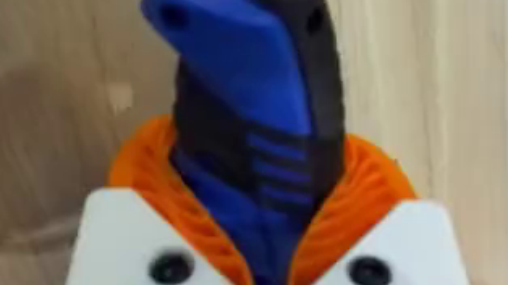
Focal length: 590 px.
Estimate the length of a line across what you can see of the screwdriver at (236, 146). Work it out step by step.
Actual size ≈ 5.1 cm
Opposite edges: (170, 159), (343, 126)
Apparent size = sqrt((343 - 170)^2 + (159 - 126)^2) = 176 px
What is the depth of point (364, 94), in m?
0.271
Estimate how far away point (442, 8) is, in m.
0.286
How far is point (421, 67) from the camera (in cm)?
28.6
